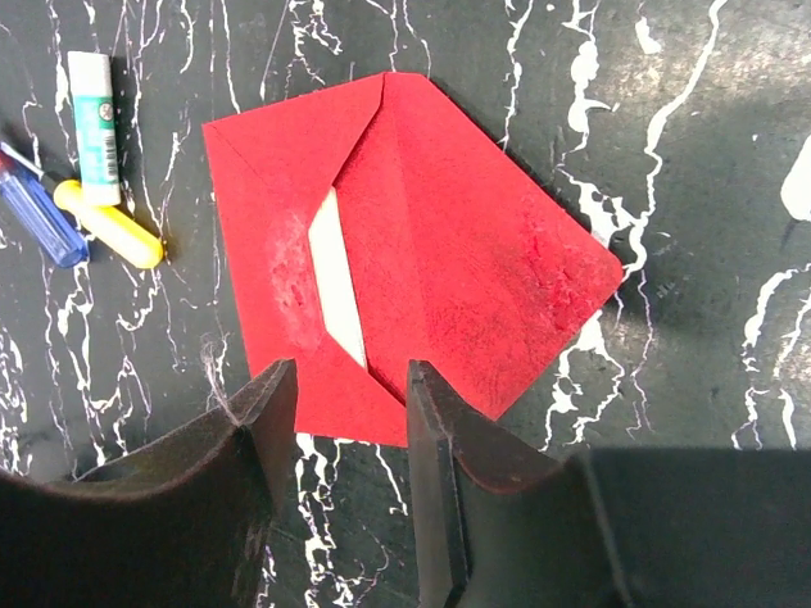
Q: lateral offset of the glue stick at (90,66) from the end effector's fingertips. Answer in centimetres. left: 14.1
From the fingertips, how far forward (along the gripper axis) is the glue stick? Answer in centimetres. 20.4
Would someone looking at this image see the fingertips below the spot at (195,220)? yes
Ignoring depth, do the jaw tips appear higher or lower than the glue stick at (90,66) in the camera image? lower
